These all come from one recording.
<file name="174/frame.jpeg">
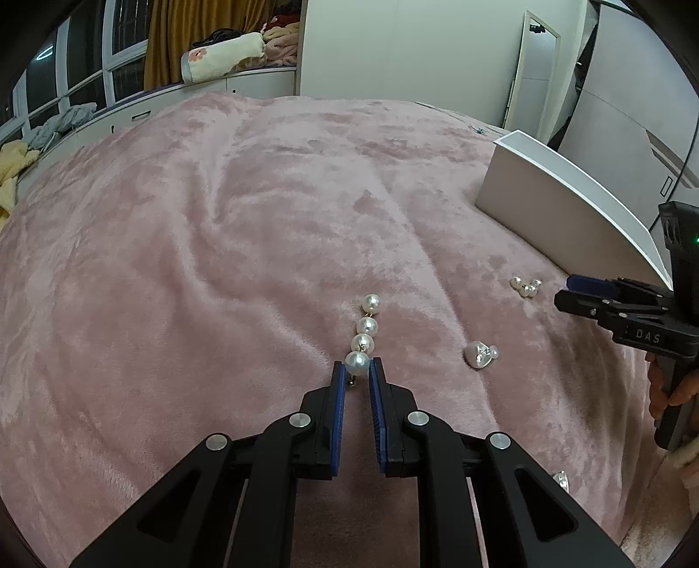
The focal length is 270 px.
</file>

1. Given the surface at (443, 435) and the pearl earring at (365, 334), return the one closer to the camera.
surface at (443, 435)
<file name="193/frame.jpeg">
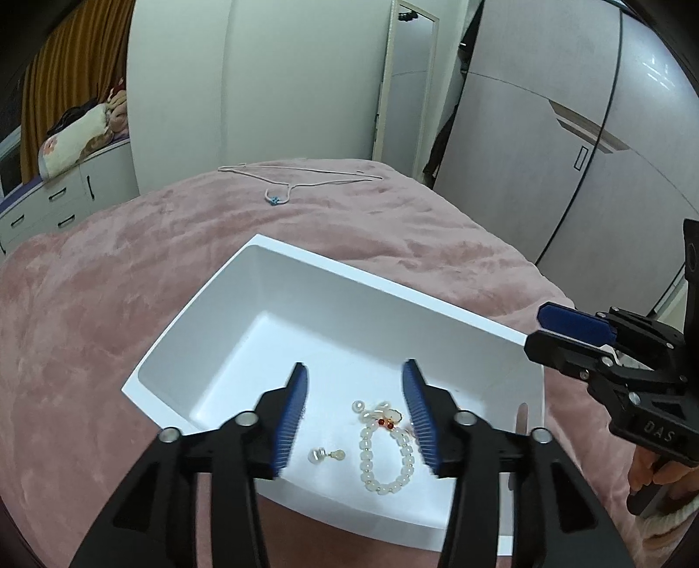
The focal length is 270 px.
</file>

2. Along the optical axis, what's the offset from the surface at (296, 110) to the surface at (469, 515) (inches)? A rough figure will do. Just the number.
-37
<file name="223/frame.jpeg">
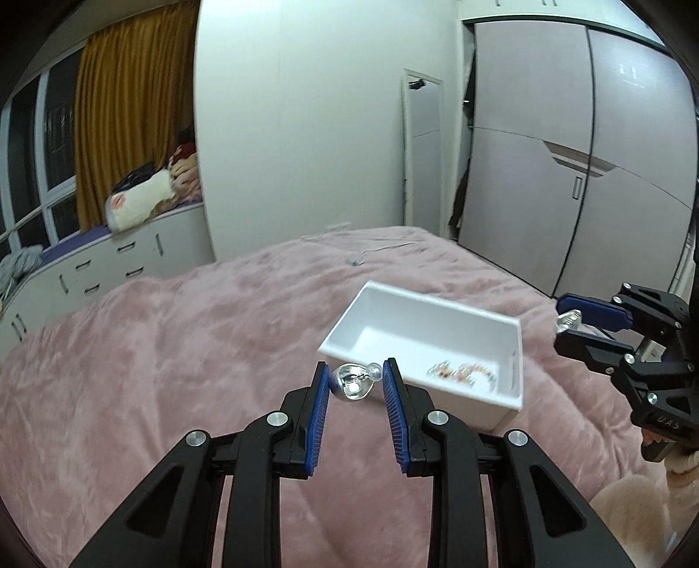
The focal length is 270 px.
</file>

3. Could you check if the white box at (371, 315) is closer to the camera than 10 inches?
No.
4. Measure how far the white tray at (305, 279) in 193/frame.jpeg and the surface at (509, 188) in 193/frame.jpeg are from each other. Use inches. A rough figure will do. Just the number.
61
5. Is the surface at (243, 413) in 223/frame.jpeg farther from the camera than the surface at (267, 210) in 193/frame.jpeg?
No.
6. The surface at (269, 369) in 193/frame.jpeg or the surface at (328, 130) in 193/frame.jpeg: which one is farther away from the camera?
surface at (328, 130) in 193/frame.jpeg
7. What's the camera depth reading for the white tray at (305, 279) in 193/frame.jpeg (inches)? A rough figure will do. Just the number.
9
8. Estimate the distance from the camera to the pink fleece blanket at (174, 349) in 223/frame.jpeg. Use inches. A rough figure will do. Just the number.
17
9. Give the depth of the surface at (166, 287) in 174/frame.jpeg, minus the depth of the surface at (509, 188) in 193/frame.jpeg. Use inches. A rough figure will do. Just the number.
-45
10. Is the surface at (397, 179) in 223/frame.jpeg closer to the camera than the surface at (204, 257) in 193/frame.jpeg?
No.
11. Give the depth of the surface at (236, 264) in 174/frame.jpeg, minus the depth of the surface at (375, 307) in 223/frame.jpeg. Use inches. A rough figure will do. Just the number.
-14
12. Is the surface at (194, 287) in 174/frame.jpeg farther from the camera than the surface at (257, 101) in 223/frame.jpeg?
No.
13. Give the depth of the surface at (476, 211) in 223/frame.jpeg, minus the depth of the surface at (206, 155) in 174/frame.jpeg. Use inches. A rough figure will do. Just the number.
61
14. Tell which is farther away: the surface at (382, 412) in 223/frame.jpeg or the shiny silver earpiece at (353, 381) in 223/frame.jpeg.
surface at (382, 412) in 223/frame.jpeg
